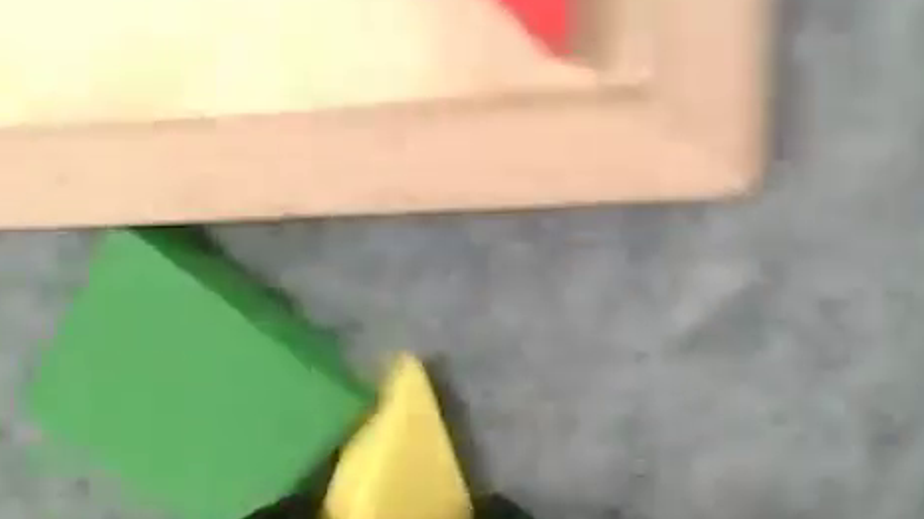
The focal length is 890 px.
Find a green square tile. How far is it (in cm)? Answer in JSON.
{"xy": [179, 405], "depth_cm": 11.9}
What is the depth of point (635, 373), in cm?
11.3
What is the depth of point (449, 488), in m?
0.118
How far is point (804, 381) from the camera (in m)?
0.109
